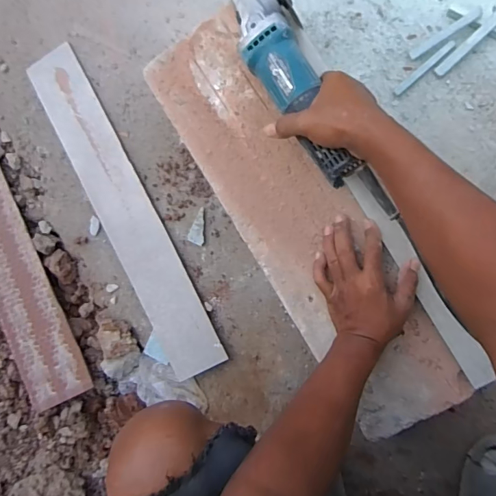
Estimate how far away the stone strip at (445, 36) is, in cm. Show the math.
Endpoints: (410, 57), (481, 9)
Actual span ≈ 11.7 cm
Span in pixels = sqrt((481 - 410)^2 + (57 - 9)^2) = 86 px
Focal length ≈ 420 px
Depth = focal length * actual span / span in pixels = 420 * 11.7 / 86 = 57.1 cm
